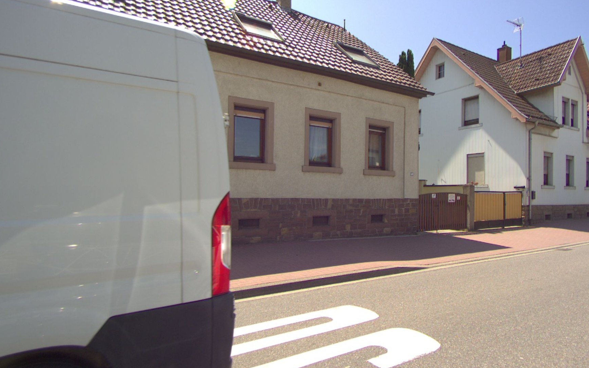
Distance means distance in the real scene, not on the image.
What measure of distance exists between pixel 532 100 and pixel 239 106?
64.4ft

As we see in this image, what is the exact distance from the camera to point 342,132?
9.86m

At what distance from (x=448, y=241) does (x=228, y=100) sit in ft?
30.3

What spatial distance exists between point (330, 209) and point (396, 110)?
4.11 metres

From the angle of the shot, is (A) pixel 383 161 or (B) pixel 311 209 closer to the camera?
(B) pixel 311 209

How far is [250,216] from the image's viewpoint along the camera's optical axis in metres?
2.06

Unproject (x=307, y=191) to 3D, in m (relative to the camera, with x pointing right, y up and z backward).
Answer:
(0.36, -0.19, -9.27)

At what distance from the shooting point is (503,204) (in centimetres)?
1466

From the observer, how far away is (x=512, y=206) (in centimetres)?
1501

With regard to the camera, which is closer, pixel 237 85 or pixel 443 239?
pixel 237 85

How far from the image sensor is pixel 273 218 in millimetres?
2147

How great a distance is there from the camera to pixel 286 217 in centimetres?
229

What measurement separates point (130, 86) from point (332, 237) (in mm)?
8141

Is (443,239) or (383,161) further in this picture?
(383,161)

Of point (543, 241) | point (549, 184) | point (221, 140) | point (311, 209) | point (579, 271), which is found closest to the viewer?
point (221, 140)

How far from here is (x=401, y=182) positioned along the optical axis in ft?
36.6

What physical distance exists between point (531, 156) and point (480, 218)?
15.7 feet

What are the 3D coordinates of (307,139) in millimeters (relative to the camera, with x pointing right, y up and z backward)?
(378, 1233, -9743)

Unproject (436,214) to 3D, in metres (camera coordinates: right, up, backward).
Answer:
(5.21, -1.07, -12.25)

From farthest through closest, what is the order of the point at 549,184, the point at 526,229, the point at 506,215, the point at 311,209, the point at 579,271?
the point at 549,184, the point at 506,215, the point at 526,229, the point at 311,209, the point at 579,271

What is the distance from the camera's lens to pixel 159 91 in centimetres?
188

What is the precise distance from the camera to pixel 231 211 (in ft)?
6.64

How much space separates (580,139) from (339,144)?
16.7m
